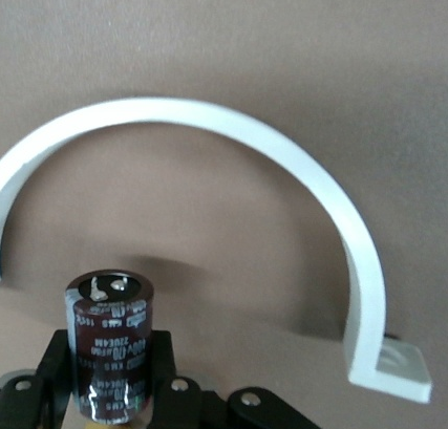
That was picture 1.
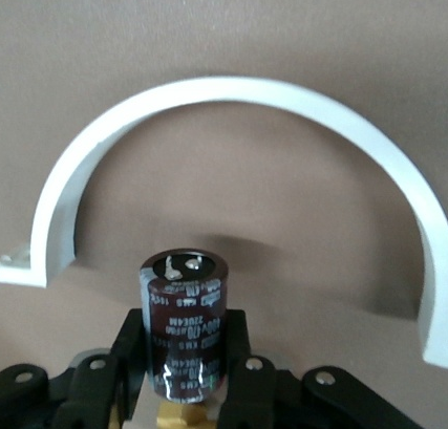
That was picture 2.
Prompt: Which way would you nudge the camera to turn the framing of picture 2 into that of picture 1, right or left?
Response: right

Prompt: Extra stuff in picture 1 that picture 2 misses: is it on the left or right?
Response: right

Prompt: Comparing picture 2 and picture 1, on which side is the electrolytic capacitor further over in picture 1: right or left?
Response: left

